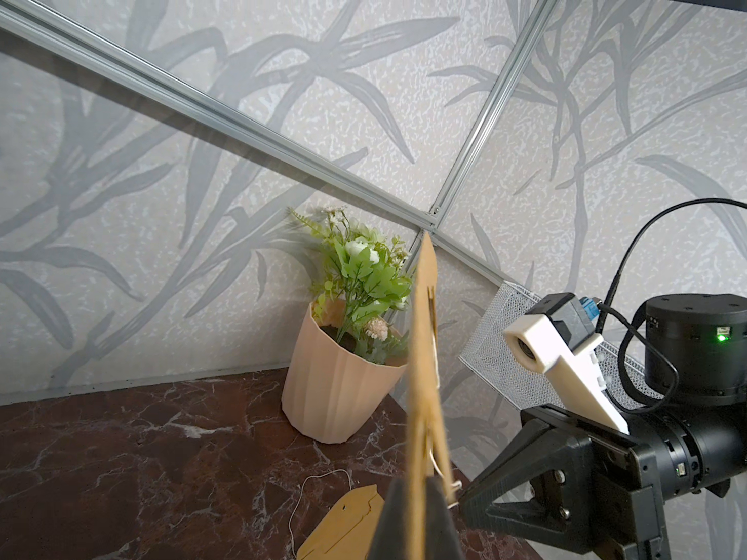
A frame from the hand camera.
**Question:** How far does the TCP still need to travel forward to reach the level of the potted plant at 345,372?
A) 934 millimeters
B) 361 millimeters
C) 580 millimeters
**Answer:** B)

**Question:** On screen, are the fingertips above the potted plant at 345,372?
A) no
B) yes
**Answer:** A)

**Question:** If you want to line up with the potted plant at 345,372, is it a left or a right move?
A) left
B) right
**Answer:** A)

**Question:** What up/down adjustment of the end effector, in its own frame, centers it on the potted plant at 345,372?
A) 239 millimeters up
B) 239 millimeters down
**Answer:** B)

